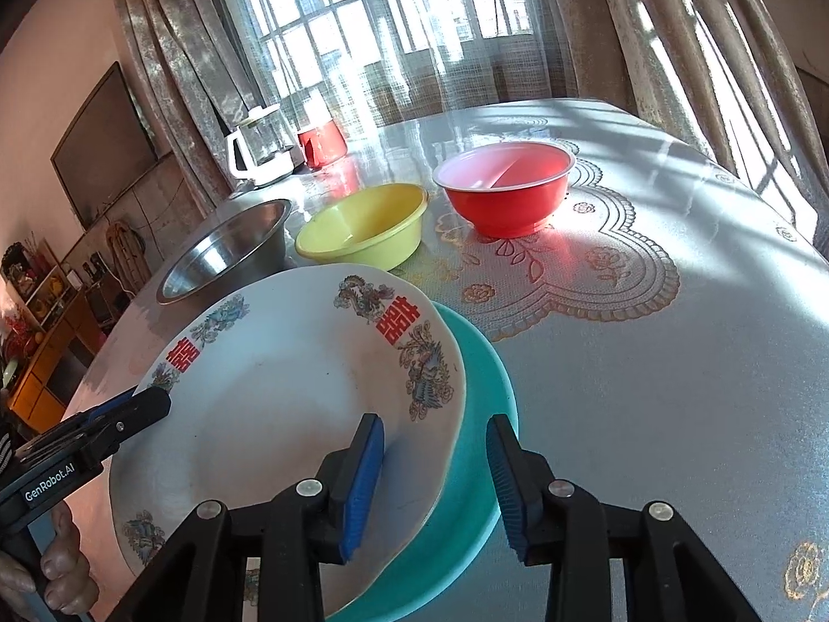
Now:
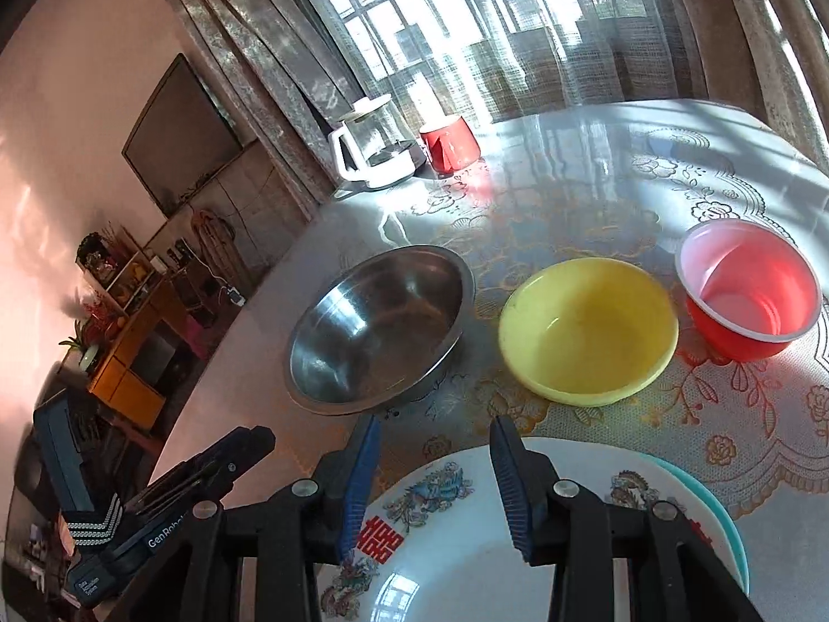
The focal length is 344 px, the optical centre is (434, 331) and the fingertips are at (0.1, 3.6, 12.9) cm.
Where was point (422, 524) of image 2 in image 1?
[213, 340]
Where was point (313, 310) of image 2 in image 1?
[185, 256]
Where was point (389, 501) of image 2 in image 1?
[194, 326]
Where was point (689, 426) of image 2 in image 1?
[448, 281]
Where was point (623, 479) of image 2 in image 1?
[348, 282]
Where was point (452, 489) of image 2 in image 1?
[235, 312]
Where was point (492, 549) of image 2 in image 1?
[263, 362]
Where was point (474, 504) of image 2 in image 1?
[248, 322]
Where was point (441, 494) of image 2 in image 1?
[228, 317]
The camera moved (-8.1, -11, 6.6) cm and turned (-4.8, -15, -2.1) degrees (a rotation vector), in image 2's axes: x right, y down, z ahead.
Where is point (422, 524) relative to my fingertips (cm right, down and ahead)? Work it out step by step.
In image 1: (213, 340)
Lens distortion: too large to triangulate
Estimated depth ≈ 15.1 cm
Right of the camera ≈ -0.6 cm
Down from the camera ≈ 9.5 cm
Offset = (right, down, depth) − fingertips = (-0.6, 9.5, 15.1) − (0.1, 3.6, 12.9) = (-0.7, 5.9, 2.2) cm
Between the fingers? no
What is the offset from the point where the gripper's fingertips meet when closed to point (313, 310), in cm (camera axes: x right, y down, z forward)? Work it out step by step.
In image 1: (185, 256)
Lens distortion: too large to triangulate
Estimated depth ≈ 31.5 cm
Right of the camera ≈ -11.5 cm
Down from the camera ≈ -2.1 cm
Offset = (right, down, depth) − fingertips = (-11.5, -2.1, 31.5) − (0.1, 3.6, 12.9) = (-11.6, -5.7, 18.6) cm
Between the fingers? no
